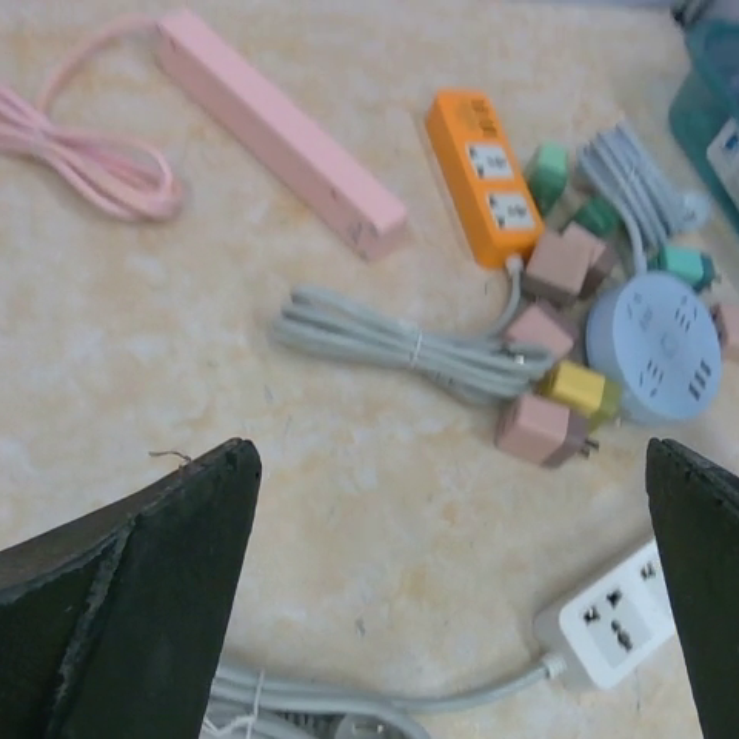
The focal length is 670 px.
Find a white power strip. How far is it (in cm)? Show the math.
Pixel: (605, 624)
Edges: (588, 582), (643, 660)
Span in the image = sqrt((643 - 588)**2 + (660 - 582)**2) = 95 px
True span ~ 5.0 cm
Distance from the camera = focal length * true span / span in the image = 670 * 5.0 / 95 = 35.3 cm
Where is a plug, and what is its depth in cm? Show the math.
Pixel: (573, 385)
Edges: (551, 370), (616, 415)
Span in the image = sqrt((616 - 551)**2 + (415 - 370)**2) = 79 px
True span ~ 5.1 cm
Distance from the camera = focal length * true span / span in the image = 670 * 5.1 / 79 = 43.3 cm
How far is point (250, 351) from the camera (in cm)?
40.8
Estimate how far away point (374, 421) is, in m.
0.414
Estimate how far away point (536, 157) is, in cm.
53.6
